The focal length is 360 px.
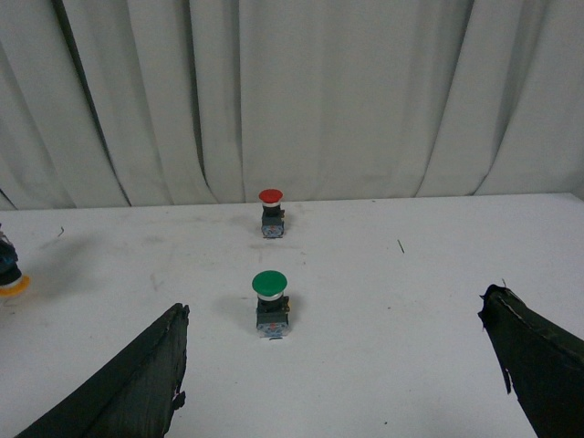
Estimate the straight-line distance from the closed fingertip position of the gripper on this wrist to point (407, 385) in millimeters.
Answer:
321

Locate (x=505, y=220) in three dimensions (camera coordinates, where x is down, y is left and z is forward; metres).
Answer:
(-0.005, -0.372, 0.629)

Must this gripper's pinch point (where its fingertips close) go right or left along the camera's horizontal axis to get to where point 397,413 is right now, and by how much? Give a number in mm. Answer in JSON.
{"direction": "right", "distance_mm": 92}

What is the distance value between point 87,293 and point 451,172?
2.063 ft

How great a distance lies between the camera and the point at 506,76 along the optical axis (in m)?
0.56

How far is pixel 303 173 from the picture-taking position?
667mm

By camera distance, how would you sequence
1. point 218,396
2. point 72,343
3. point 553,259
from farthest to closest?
point 553,259 > point 72,343 > point 218,396

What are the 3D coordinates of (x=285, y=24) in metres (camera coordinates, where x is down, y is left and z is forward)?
(-0.287, 0.010, 0.520)

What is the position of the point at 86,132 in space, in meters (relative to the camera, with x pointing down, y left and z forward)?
(-0.152, 0.346, 0.606)

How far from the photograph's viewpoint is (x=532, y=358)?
8.2cm

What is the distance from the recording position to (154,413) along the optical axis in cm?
8.2

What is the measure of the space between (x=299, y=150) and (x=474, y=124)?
0.30 metres

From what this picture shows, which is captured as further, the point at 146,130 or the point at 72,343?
the point at 146,130

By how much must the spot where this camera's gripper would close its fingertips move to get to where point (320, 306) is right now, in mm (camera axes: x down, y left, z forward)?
(84, -28, 366)

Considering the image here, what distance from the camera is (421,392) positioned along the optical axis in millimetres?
359

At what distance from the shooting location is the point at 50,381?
15.09 inches

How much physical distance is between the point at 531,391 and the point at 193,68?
587mm

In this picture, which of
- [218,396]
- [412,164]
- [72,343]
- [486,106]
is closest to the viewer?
[218,396]

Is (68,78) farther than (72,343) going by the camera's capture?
Yes

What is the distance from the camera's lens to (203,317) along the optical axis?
17.95 inches

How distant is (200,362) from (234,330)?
0.06 meters

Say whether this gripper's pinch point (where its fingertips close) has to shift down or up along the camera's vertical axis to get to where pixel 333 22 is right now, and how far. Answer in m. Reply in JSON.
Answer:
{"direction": "up", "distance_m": 0.313}

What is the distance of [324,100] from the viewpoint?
58.6 centimetres

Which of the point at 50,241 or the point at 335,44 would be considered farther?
the point at 50,241

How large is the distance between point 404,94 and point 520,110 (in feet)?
0.64

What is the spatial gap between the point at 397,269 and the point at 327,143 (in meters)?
0.25

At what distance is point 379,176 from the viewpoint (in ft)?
2.21
